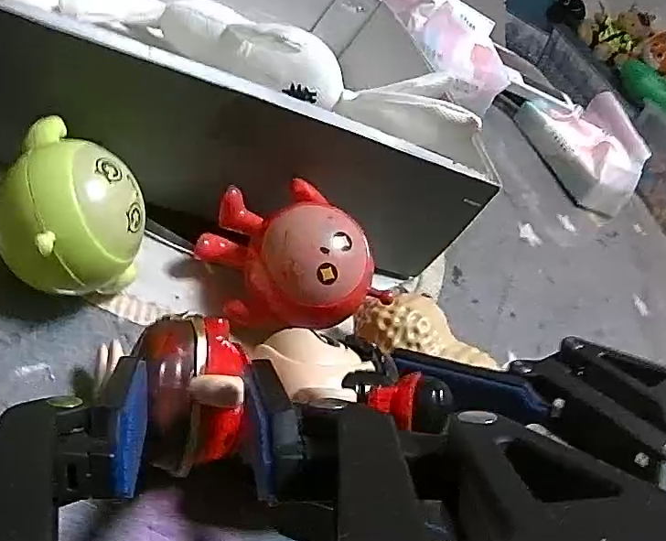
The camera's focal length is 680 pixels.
Say the depth of the red round toy at 306,263. Reply in plain English. 242 mm from the camera.
The green round toy at 68,221 and the grey open box at 155,116: which is further from the camera? Reply in plain English. The grey open box is the farther one.
Find the real distance, not the image one, between the green round toy at 68,221 and the spot at 437,20. Reply in plain English. I'd say 393 mm.
Is it the case that the spot at 642,364 is closer to the camera than the spot at 152,234? Reply YES or NO. YES
Quick one: depth of the spot at 437,20? Reply in plain English. The camera is 497 mm from the spot at 437,20.
Is the spot at 37,47 less than 100 mm from the camera? Reply YES or NO. NO
Out of the spot at 219,98 and the spot at 11,374, which is closer in? Reply in plain English. The closer one is the spot at 11,374.
100 mm: is the spot at 14,81 farther than that from the camera? Reply YES or NO. YES
